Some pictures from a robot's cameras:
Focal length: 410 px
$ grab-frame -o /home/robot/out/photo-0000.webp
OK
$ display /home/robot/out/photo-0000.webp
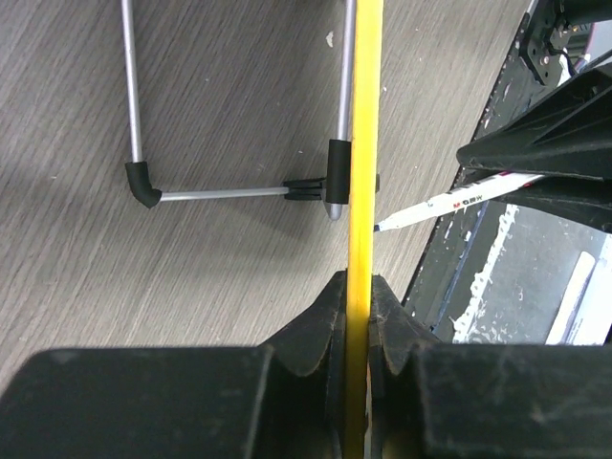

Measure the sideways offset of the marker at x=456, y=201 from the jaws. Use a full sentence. With respect to the gripper tips, the lateral displacement of the marker at x=456, y=201 is 1.9 inches to the right.
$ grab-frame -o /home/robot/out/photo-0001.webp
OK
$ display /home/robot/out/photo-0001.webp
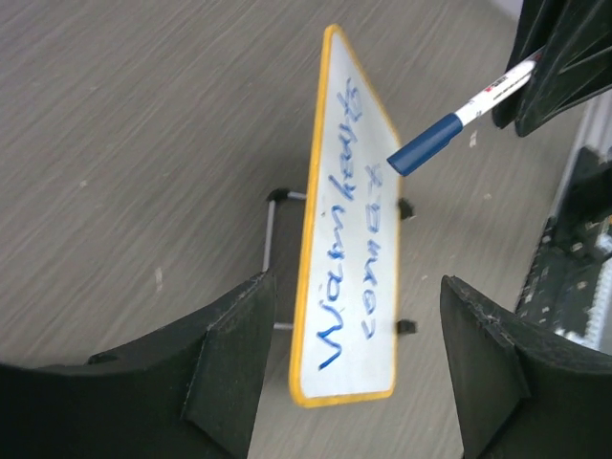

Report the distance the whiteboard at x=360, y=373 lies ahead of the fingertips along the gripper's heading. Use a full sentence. The along-axis distance from the fingertips to the whiteboard at x=360, y=373 works out to 1.9 inches.
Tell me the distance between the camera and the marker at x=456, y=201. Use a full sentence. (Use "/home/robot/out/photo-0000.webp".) Looking through the camera, the marker at x=456, y=201 is about 8.1 inches away.
